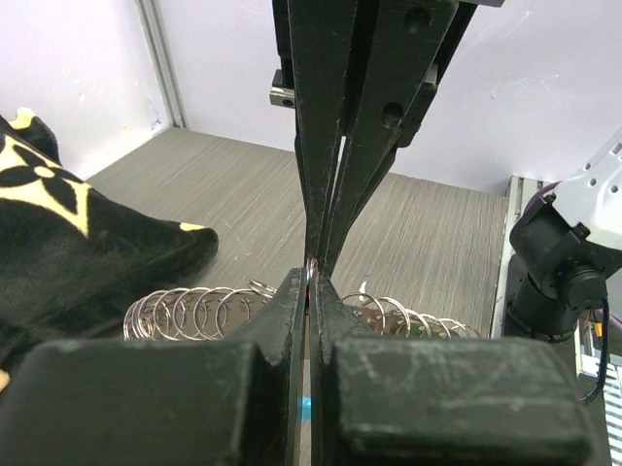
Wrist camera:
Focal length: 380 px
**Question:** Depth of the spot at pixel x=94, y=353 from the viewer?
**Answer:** Looks like 0.034 metres.

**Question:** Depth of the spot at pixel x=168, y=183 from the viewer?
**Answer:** Looks like 0.678 metres.

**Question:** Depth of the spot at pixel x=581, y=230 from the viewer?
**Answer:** Looks like 0.313 metres.

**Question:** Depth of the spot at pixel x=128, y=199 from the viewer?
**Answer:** Looks like 0.644 metres.

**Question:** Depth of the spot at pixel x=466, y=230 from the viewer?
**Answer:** Looks like 0.557 metres.

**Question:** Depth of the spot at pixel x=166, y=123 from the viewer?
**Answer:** Looks like 0.873 metres.

